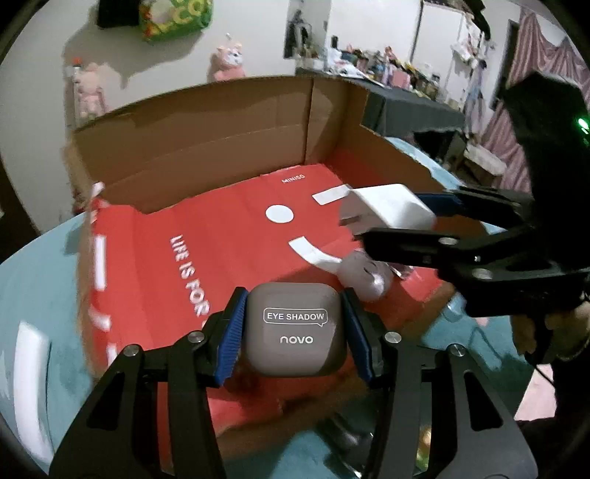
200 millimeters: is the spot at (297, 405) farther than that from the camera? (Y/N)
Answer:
N.
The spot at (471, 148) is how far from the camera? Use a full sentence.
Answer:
The estimated depth of the spot at (471, 148) from the camera is 1658 millimeters.
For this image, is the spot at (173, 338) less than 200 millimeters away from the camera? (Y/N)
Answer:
Y.
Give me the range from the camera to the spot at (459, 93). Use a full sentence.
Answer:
The spot at (459, 93) sits 1317 millimeters from the camera.
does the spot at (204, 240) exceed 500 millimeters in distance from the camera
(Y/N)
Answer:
N.
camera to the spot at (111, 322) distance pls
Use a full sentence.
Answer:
The spot at (111, 322) has a depth from the camera of 124 millimeters.
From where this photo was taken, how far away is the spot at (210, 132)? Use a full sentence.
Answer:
In camera coordinates, the spot at (210, 132) has a depth of 224 millimeters.
